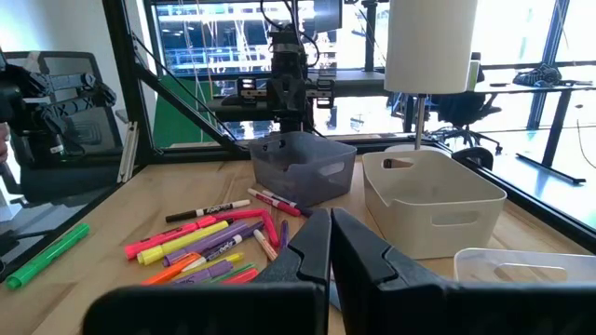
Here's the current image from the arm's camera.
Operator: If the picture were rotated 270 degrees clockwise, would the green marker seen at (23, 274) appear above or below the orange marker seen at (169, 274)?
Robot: Below.
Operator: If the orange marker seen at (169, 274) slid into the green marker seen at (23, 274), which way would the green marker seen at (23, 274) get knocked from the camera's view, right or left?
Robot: Left.
